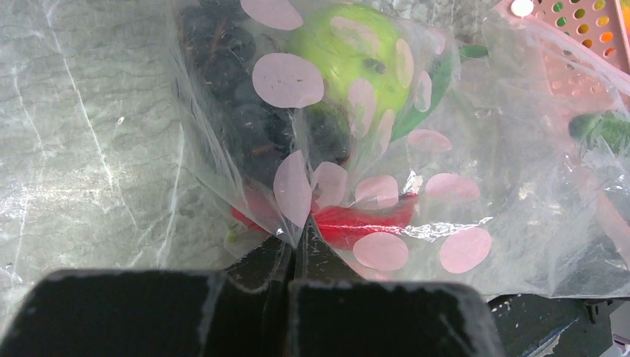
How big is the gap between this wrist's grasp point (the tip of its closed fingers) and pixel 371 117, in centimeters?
5.7

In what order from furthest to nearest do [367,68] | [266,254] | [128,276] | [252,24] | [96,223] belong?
[96,223], [367,68], [252,24], [266,254], [128,276]

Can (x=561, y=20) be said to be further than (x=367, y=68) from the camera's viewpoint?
Yes

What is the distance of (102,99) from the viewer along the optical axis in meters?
0.171

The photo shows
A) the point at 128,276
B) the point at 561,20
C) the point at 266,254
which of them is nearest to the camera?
the point at 128,276

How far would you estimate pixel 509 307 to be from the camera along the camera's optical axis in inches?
12.58

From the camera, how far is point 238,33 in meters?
0.123

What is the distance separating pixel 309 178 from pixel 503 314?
0.985ft

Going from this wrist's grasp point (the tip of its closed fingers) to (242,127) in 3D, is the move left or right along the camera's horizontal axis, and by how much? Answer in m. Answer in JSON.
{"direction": "left", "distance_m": 0.020}

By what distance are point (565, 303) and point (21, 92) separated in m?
0.514

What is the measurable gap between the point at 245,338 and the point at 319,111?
0.092 m

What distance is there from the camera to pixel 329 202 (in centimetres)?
14.7

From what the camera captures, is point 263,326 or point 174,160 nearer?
point 263,326

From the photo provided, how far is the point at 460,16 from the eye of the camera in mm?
308

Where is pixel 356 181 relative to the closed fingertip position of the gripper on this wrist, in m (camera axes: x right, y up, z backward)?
(0.026, 0.017, -0.006)

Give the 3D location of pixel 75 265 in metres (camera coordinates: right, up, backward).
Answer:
(-0.122, -0.043, -0.162)

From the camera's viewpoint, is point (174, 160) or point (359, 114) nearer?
point (359, 114)

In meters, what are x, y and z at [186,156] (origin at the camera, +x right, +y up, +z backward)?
(-0.075, 0.014, -0.189)

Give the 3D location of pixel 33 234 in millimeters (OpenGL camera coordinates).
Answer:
(-138, -26, -155)

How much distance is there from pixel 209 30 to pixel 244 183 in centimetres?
6.2

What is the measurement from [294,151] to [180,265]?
115 millimetres

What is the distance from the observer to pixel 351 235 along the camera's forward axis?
154 millimetres

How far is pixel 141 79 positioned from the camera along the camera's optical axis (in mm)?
180

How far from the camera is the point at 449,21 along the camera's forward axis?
30.1 centimetres

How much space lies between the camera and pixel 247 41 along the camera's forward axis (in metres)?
0.122

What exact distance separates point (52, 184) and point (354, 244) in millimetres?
154

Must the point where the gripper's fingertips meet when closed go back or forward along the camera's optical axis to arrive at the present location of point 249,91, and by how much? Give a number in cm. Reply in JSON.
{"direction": "back", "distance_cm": 3.2}
